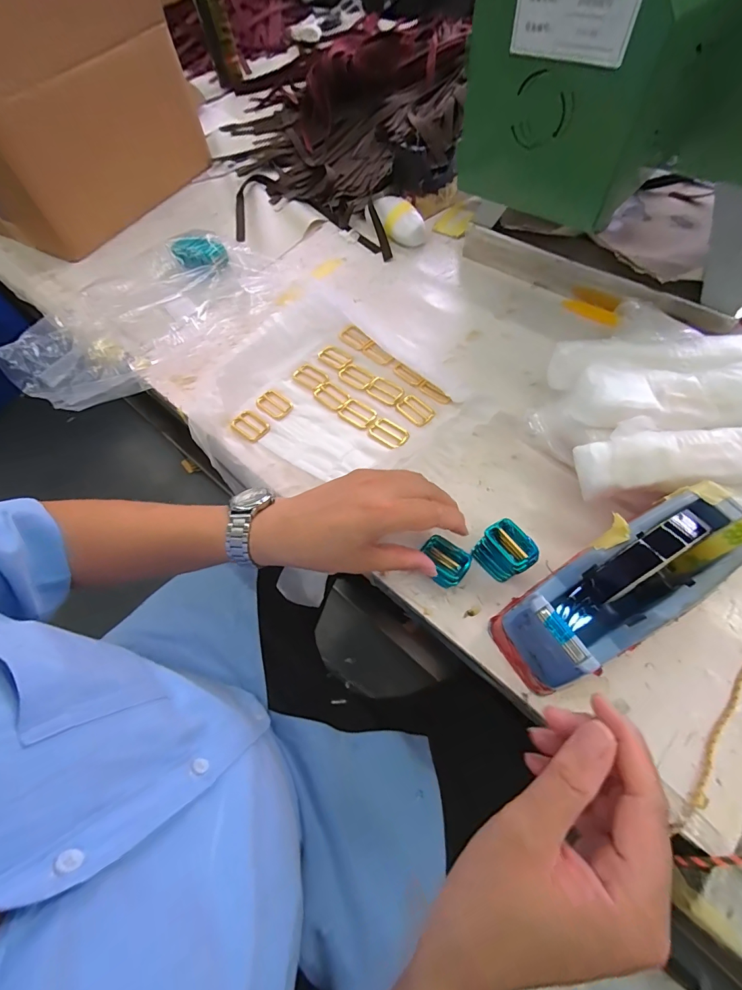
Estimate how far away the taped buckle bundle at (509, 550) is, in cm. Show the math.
Edge pixels: (485, 529), (527, 570)
Physical size ≈ 5.5 cm
Apparent size = √((527 − 485)² + (570 − 529)²) = 59 px
Focal length ≈ 390 px
Distance from the camera = focal length × physical size ÷ apparent size = 390 × 5.5 ÷ 59 = 36.4 cm
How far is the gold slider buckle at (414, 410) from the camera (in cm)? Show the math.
Edge pixels: (400, 398), (430, 421)
Physical size ≈ 4.6 cm
Apparent size = √((430 − 400)² + (421 − 398)²) = 38 px
Distance from the camera = focal length × physical size ÷ apparent size = 390 × 4.6 ÷ 38 = 47.2 cm
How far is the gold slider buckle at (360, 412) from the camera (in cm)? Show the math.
Edge pixels: (342, 404), (373, 424)
Physical size ≈ 4.5 cm
Apparent size = √((373 − 342)² + (424 − 404)²) = 37 px
Distance from the camera = focal length × physical size ÷ apparent size = 390 × 4.5 ÷ 37 = 47.4 cm
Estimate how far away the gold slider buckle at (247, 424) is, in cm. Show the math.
Edge pixels: (237, 415), (262, 437)
Physical size ≈ 4.1 cm
Apparent size = √((262 − 237)² + (437 − 415)²) = 33 px
Distance from the camera = focal length × physical size ÷ apparent size = 390 × 4.1 ÷ 33 = 48.5 cm
